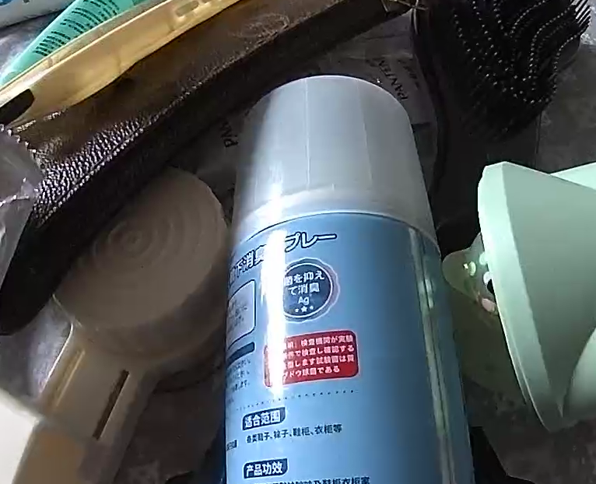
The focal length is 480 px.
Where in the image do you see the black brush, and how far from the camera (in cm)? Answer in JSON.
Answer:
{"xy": [510, 26], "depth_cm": 15.1}

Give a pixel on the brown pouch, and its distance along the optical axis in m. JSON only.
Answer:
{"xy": [191, 81], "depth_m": 0.114}

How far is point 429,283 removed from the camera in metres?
0.09

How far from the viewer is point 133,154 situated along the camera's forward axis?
0.10 m

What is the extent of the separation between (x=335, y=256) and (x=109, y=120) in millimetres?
67

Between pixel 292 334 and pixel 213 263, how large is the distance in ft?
0.10

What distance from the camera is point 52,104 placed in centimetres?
10.6

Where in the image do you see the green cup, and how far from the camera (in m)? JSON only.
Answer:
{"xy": [587, 291], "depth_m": 0.081}

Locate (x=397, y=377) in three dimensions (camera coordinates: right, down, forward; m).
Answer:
(0.017, 0.023, 0.078)

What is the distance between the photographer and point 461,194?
12.6 cm

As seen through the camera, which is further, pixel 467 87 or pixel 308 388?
pixel 467 87

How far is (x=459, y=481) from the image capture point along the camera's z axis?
0.07 metres

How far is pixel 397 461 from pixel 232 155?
0.277ft

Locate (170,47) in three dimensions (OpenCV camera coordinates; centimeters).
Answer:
(-3.9, -5.8, 13.2)

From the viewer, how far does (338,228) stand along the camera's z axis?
9.2 cm

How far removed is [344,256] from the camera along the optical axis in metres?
0.09

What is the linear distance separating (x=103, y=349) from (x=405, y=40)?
14.3 cm

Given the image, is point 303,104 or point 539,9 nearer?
point 303,104

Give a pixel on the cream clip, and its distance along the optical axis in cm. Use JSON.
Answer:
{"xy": [35, 447], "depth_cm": 7.3}

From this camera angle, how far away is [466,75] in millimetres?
141

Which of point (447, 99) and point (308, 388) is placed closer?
point (308, 388)

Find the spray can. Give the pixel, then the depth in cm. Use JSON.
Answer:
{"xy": [338, 408], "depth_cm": 7.5}
